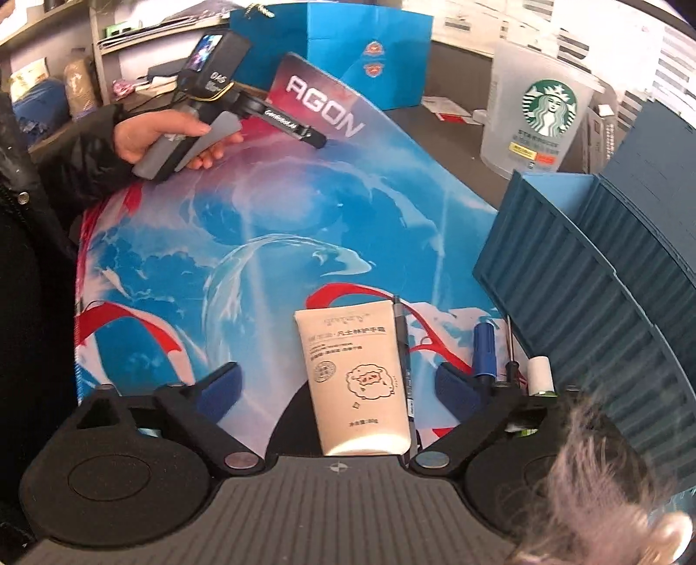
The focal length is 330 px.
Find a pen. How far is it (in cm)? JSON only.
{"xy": [399, 314], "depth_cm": 21.1}
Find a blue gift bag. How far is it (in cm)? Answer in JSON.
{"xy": [375, 50], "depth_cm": 41.4}
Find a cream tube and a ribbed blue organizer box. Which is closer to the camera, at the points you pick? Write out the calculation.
Cream tube: pixel (349, 344), depth ≈ 17.3 cm
Ribbed blue organizer box: pixel (569, 304), depth ≈ 15.3 cm
Comparison: 15.3 < 17.3
Closer to the camera: ribbed blue organizer box
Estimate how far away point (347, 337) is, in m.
0.18
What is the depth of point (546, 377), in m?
0.16
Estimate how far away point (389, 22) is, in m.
0.39
